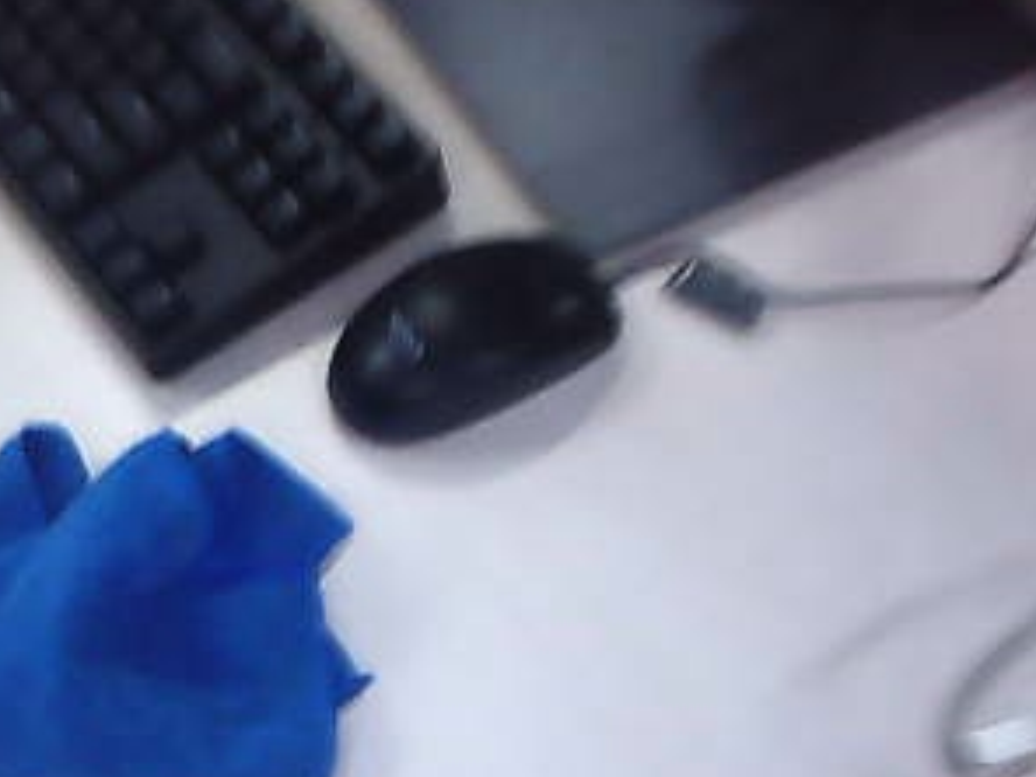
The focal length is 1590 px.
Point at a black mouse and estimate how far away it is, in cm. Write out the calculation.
Pixel: (477, 330)
Endpoints: (331, 401), (597, 268)
Apparent span = √((597 - 331)² + (401 - 268)²) = 297 px
True span ≈ 10.9 cm
Depth = focal length · true span / apparent span = 1590 · 10.9 / 297 = 58.4 cm
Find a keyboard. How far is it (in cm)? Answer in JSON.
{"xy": [82, 15], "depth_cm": 63.3}
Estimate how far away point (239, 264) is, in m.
0.582
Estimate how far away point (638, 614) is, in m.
0.541
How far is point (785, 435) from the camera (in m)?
0.571
